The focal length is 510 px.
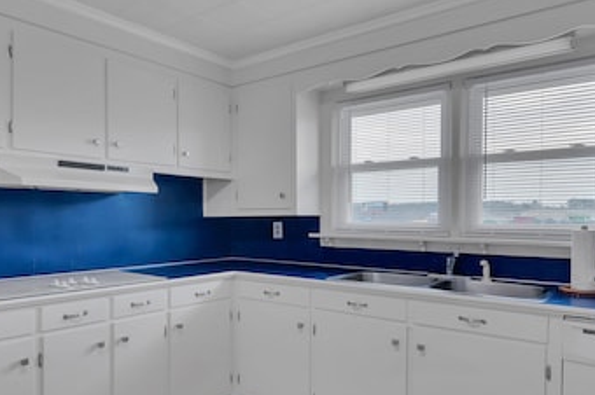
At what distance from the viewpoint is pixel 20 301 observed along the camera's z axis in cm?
225

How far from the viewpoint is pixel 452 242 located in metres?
3.16

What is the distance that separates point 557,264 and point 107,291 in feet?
7.88

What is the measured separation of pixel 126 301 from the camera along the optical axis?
8.98 feet

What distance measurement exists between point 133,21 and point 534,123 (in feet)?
7.90

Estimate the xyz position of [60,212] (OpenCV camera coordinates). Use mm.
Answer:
(-1496, 97, 3119)

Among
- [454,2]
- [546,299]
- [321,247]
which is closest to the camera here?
[546,299]

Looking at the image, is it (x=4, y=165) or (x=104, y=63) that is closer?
(x=4, y=165)

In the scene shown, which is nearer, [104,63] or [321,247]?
[104,63]

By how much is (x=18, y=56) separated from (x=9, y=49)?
5 centimetres

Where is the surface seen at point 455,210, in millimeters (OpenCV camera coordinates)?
(946, 88, 3197)

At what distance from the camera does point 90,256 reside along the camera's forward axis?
3.27m

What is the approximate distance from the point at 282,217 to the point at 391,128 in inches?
42.2

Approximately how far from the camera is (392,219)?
137 inches

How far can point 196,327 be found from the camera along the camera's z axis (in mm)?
3162

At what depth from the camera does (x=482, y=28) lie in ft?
9.38

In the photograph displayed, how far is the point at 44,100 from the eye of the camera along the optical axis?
106 inches

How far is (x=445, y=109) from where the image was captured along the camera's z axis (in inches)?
129

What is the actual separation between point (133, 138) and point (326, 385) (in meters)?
1.91

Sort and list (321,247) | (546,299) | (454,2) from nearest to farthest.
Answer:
(546,299) < (454,2) < (321,247)

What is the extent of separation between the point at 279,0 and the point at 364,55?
668mm

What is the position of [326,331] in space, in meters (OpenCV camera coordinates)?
(0.16, 0.79, 2.99)

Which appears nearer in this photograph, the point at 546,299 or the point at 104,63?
the point at 546,299
